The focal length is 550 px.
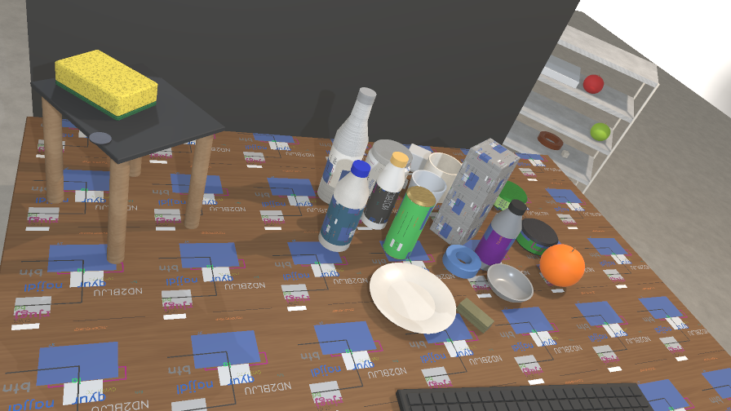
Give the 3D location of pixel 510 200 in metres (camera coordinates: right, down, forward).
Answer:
(0.315, -0.012, 1.205)

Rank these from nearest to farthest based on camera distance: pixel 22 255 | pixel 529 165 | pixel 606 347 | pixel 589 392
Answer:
pixel 22 255 → pixel 589 392 → pixel 606 347 → pixel 529 165

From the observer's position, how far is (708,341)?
3.575ft

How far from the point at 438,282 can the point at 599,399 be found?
0.31 m

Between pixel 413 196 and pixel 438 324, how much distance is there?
0.688 feet

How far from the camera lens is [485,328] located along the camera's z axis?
0.91m

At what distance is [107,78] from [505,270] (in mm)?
735

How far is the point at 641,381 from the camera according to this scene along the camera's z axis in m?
0.94

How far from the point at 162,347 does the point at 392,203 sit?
46.4cm

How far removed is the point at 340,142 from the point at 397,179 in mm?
121

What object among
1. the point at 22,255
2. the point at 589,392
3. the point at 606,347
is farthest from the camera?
the point at 606,347

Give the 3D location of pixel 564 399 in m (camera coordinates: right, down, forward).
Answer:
(0.301, 0.294, 0.841)

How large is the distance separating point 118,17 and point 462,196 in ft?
2.51

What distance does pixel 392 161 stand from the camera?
0.96m

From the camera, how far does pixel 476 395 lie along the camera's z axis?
79.1cm

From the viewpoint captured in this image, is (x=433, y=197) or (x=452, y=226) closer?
(x=433, y=197)

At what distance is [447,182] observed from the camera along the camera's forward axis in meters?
1.14

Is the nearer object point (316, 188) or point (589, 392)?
point (589, 392)

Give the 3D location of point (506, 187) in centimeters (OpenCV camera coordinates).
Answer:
(31.4, -3.9, 123.9)

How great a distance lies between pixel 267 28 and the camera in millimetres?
1218

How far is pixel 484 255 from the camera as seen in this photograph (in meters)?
1.03

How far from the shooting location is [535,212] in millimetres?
1266

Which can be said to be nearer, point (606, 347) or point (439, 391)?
point (439, 391)
